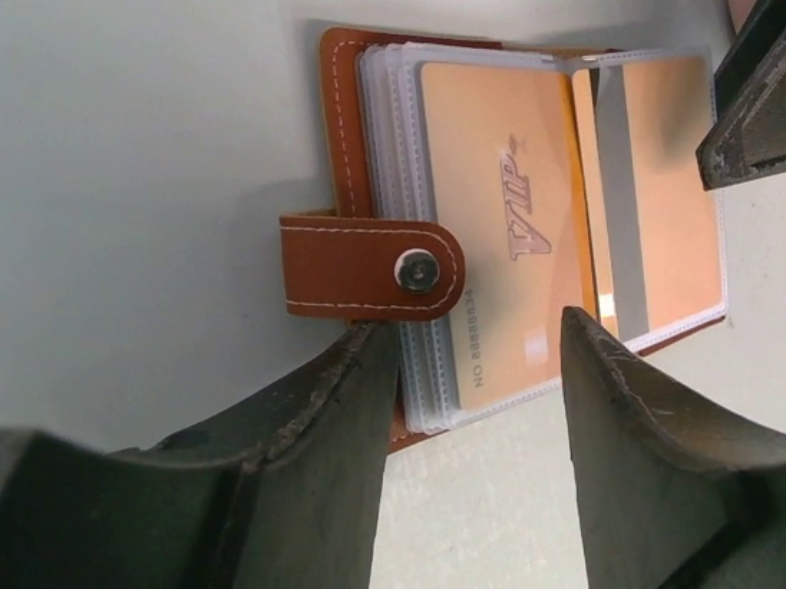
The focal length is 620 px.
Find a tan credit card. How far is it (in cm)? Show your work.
Location: (499, 109)
Endpoints: (492, 67), (531, 388)
Span in the image = √((531 − 492)² + (388 − 67)²) = 323 px
Real span ≈ 8.7 cm
Distance from the camera = focal length × real span / span in the image = 620 × 8.7 / 323 = 16.7 cm
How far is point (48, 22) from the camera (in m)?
0.113
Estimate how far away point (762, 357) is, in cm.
27.6
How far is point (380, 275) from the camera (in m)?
0.130
